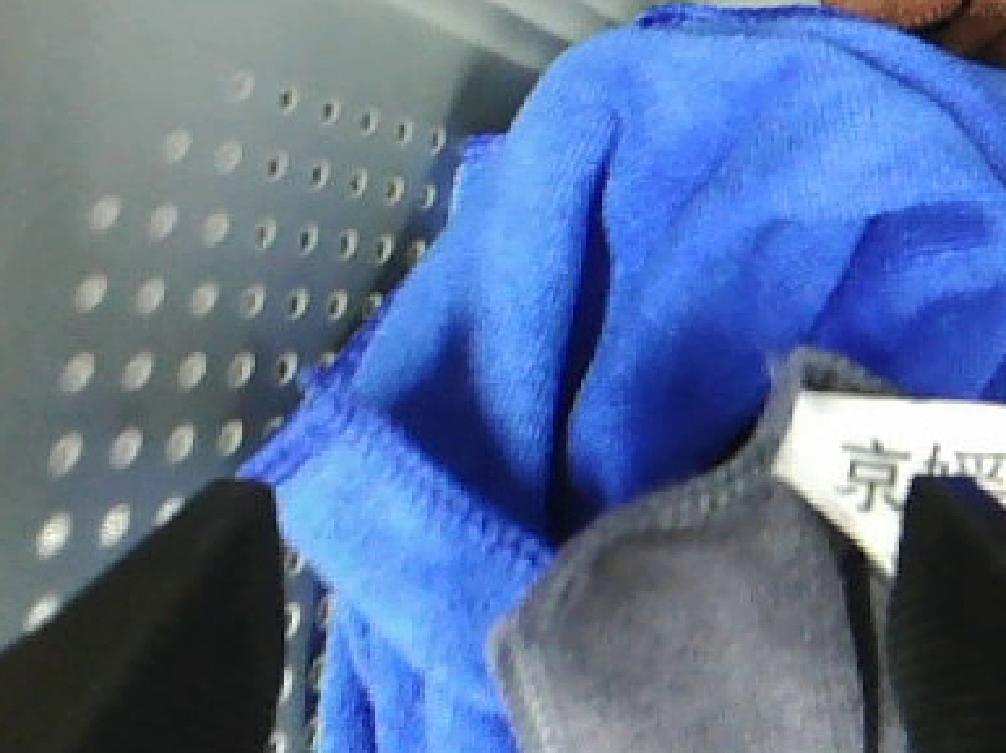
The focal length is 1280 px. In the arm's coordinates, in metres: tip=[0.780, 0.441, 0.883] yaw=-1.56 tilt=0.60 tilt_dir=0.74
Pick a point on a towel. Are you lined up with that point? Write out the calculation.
Towel: at (694, 707)
Where the gripper would land if lowered straight down: (706, 518)
Offset right in the picture ~ -0.005 m
Offset up in the picture ~ -0.026 m
Picture right, in the arm's axes = (cos(yaw), sin(yaw)) = (cos(-1.56), sin(-1.56)) = (0.011, -1.000)
Picture up, in the arm's axes = (-sin(yaw), cos(yaw)) = (1.000, 0.011)
Move = offset right * picture right + offset up * picture up = -0.005 * (0.011, -1.000) + (-0.026) * (1.000, 0.011) = (-0.026, 0.005) m
Target = tip + move = (0.780, 0.441) + (-0.026, 0.005) = (0.754, 0.446) m
Length of the move = sqrt((-0.026)**2 + 0.005**2) = 0.026 m
Lined up (within 0.02 m)? 0.026 >= 0.02, so no
